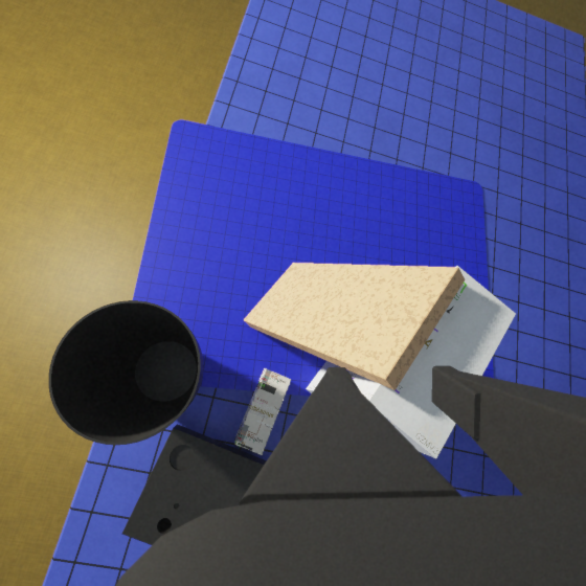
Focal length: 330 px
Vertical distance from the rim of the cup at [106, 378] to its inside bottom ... 12.8 centimetres
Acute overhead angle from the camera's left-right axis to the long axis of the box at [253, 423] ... 68°
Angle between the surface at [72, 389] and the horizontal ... 88°
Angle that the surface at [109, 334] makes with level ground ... 86°
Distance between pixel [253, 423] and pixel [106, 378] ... 13.5 centimetres
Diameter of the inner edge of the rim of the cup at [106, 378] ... 8.5 centimetres
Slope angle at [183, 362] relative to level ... 0°
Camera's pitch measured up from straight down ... 17°
